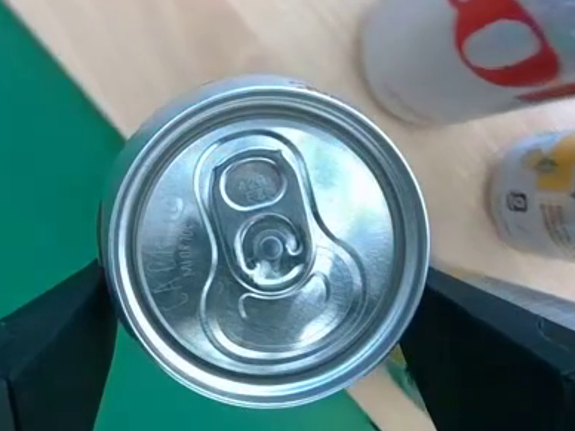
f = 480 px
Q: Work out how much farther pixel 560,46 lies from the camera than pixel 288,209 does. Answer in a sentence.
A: The additional distance from the camera to pixel 560,46, beyond pixel 288,209, is 3.4 cm.
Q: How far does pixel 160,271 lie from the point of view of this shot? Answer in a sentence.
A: In this image, the depth of pixel 160,271 is roughly 8.7 cm.
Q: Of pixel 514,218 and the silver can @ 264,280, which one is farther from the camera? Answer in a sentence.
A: In terms of distance to the camera, between the silver can @ 264,280 and pixel 514,218 the larger belongs to pixel 514,218.
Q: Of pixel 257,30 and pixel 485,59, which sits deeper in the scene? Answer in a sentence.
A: Depth comparison of pixel 257,30 and pixel 485,59: the farther is pixel 257,30.
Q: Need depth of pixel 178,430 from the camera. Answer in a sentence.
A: Pixel 178,430 sits 25.4 cm from the camera.
